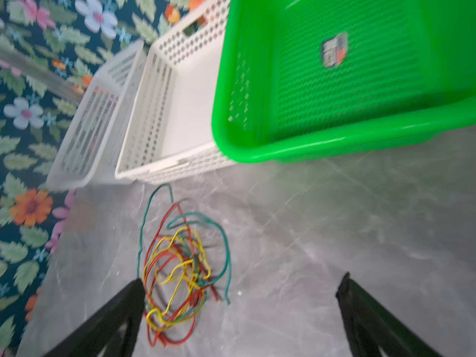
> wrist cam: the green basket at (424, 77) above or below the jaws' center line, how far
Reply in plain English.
The green basket is 79 millimeters up.
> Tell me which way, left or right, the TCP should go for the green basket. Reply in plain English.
Right for the green basket.
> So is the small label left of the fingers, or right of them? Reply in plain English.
I'd say right.
